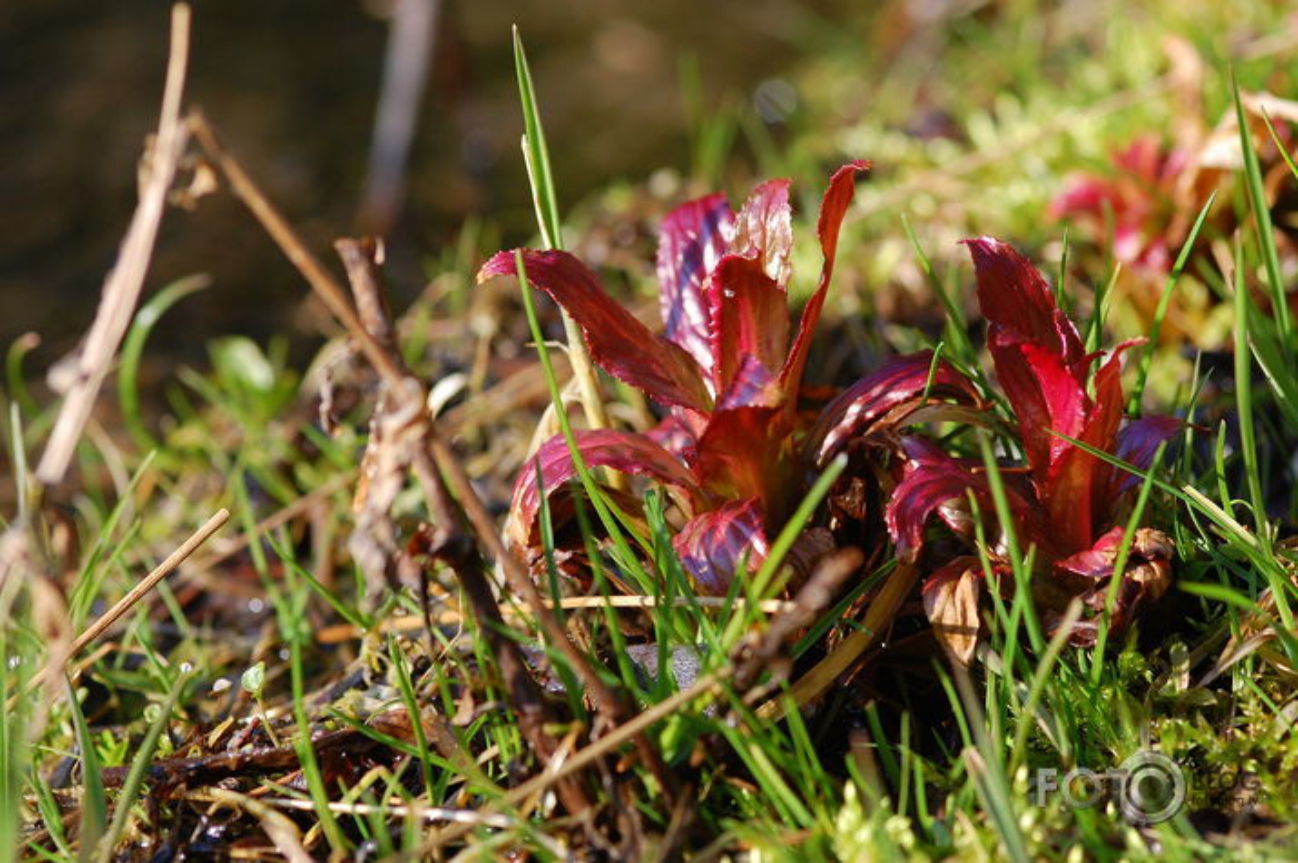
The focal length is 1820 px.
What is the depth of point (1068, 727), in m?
0.22
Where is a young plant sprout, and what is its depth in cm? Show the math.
Location: (717, 376)
Endpoints: (536, 558), (852, 162)
Span in pixels = √((852 - 536)² + (558 - 162)²) = 507 px
True span ≈ 6.4 cm
Distance from the camera = focal length · true span / span in pixels = 1820 · 6.4 / 507 = 23.0 cm
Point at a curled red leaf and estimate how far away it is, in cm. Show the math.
Location: (826, 269)
Endpoints: (790, 404), (850, 162)
Span in pixels = √((850 - 790)² + (404 - 162)²) = 249 px
True span ≈ 3.0 cm
Distance from the camera = focal length · true span / span in pixels = 1820 · 3.0 / 249 = 21.9 cm
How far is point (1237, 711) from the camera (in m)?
0.23
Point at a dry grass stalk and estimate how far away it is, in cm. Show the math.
Location: (429, 447)
Endpoints: (200, 115), (668, 796)
Span in pixels = √((668 - 200)² + (796 - 115)²) = 826 px
True span ≈ 8.9 cm
Distance from the camera = focal length · true span / span in pixels = 1820 · 8.9 / 826 = 19.6 cm
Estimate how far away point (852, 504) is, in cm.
23.6
